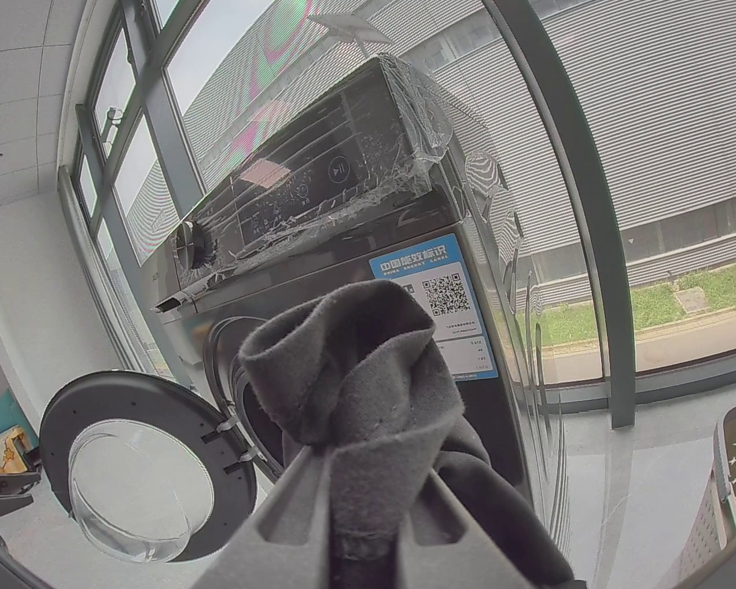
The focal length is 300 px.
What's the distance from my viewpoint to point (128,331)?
approximately 99.9 inches

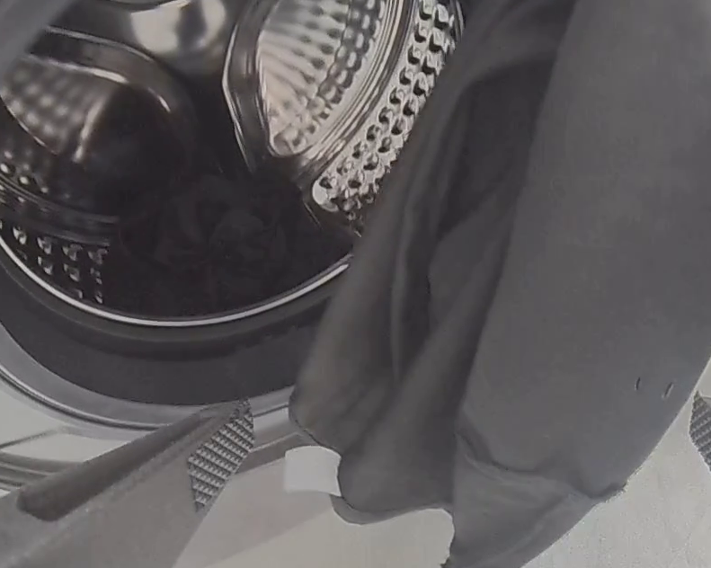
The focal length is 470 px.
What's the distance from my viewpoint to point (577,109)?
approximately 3.3 inches

